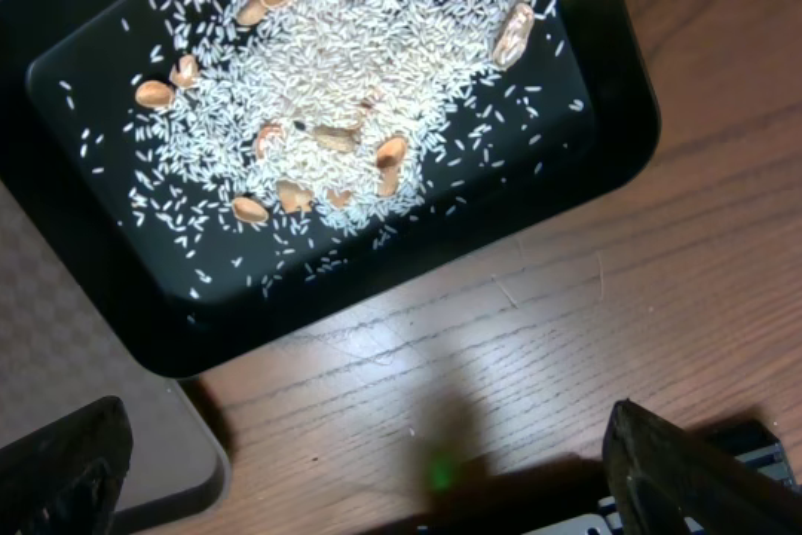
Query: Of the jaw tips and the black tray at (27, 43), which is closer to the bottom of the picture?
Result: the jaw tips
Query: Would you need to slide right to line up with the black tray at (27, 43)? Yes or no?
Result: no
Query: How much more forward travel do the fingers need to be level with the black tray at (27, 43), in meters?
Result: about 0.178 meters
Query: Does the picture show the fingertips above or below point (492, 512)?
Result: above
